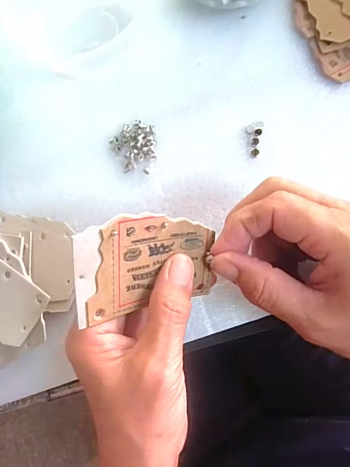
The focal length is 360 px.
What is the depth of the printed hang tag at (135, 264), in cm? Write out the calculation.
Edge pixels: (74, 279), (214, 240)
Physical size ≈ 7.8 cm
Size in the image = √((214 − 74)² + (279 − 240)²) = 145 px
Distance = focal length × physical size / size in the image = 360 × 7.8 / 145 = 19.4 cm
